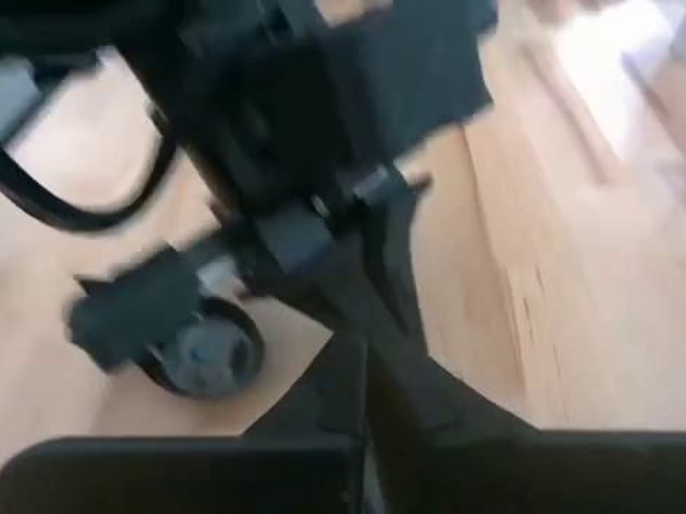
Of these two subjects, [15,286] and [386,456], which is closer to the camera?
[386,456]

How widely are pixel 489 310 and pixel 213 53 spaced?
0.167 m

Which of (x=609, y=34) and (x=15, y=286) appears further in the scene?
(x=609, y=34)

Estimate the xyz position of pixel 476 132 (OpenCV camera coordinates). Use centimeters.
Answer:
(9.3, -8.7, 32.9)

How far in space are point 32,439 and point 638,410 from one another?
9.98 inches

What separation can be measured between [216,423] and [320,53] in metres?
0.152

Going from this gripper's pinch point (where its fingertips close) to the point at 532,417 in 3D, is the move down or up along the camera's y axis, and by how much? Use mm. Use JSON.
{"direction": "down", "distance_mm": 46}

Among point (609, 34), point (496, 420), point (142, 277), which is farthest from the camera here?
point (609, 34)

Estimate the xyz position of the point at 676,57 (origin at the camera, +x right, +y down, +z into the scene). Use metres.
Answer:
(0.272, -0.163, 0.390)

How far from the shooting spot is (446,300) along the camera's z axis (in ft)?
0.765

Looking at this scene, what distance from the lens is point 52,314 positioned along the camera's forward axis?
23.1 cm

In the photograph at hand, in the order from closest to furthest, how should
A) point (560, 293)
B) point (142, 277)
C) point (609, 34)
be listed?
1. point (142, 277)
2. point (560, 293)
3. point (609, 34)

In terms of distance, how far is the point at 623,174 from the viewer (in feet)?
0.969

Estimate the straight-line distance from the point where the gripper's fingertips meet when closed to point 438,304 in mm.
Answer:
129

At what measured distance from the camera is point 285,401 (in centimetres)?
6.6

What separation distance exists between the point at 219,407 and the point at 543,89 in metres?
0.331

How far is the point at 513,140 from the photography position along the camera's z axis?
1.055 ft

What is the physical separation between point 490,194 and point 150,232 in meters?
0.205

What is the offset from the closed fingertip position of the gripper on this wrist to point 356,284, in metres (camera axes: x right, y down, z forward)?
(-0.001, -0.009, 0.061)

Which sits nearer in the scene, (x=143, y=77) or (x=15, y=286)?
(x=143, y=77)

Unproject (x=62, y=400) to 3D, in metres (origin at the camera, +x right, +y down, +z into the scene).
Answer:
(-0.126, 0.064, 0.200)

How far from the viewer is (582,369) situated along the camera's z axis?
207 millimetres

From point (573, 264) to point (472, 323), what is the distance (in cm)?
6.9

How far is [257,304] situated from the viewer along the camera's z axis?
0.765 ft

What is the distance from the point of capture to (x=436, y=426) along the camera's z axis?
61 millimetres

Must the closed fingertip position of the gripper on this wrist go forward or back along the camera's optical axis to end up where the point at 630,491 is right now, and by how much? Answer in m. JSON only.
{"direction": "back", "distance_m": 0.073}

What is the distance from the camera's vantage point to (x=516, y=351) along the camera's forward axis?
0.214 meters
